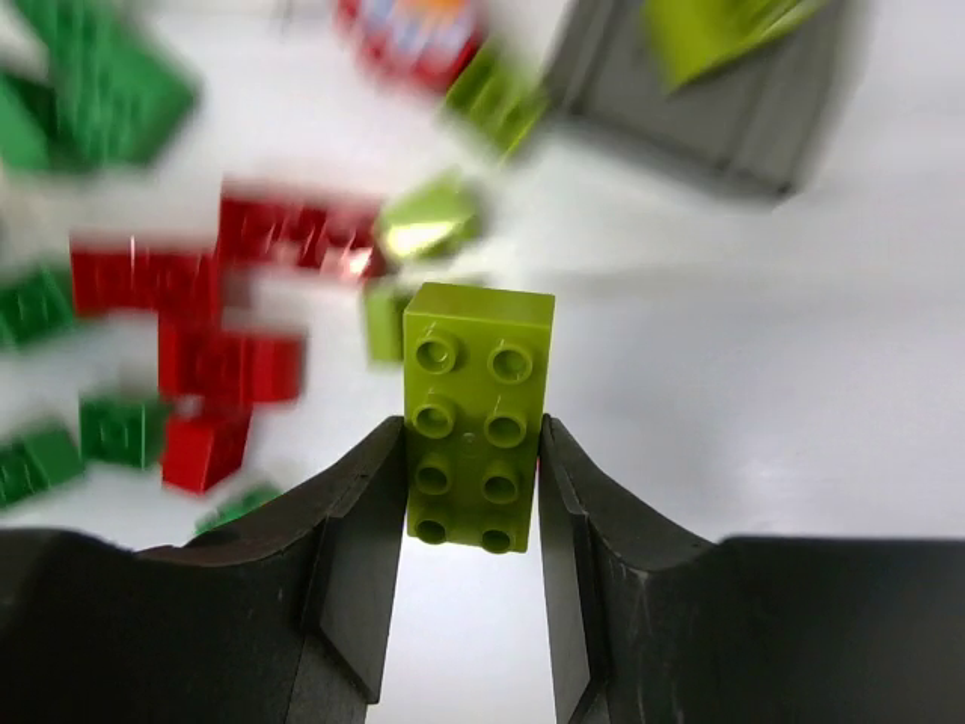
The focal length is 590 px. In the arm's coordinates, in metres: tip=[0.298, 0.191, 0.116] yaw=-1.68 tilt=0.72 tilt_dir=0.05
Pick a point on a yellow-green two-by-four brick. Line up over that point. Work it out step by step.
Yellow-green two-by-four brick: at (477, 377)
Spot straight below the gripper: (472, 433)
Gap right in the picture: about 0.004 m
Gap up in the picture: about 0.019 m
Picture right, in the arm's axes = (cos(yaw), sin(yaw)) = (cos(-1.68), sin(-1.68)) = (-0.109, -0.994)
Picture up, in the arm's axes = (-sin(yaw), cos(yaw)) = (0.994, -0.109)
Move = gap right * picture right + gap up * picture up = 0.004 * (-0.109, -0.994) + 0.019 * (0.994, -0.109) = (0.018, -0.006) m
Target = tip + move = (0.298, 0.191) + (0.018, -0.006) = (0.316, 0.185) m
Distance to move = sqrt(0.018^2 + (-0.006)^2) = 0.019 m
Already lined up (within 0.02 m)? 0.019 < 0.02, so yes
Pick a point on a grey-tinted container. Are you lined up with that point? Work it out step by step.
Grey-tinted container: at (709, 91)
Spot straight below the gripper: (472, 433)
Gap right in the picture: about 0.072 m
Gap up in the picture: about 0.107 m
Picture right, in the arm's axes = (cos(yaw), sin(yaw)) = (cos(-1.68), sin(-1.68)) = (-0.109, -0.994)
Picture up, in the arm's axes = (-sin(yaw), cos(yaw)) = (0.994, -0.109)
Move = gap right * picture right + gap up * picture up = 0.072 * (-0.109, -0.994) + 0.107 * (0.994, -0.109) = (0.099, -0.083) m
Target = tip + move = (0.298, 0.191) + (0.099, -0.083) = (0.397, 0.108) m
Distance to move = sqrt(0.099^2 + (-0.083)^2) = 0.129 m
Lined up (within 0.02 m)? 0.129 >= 0.02, so no
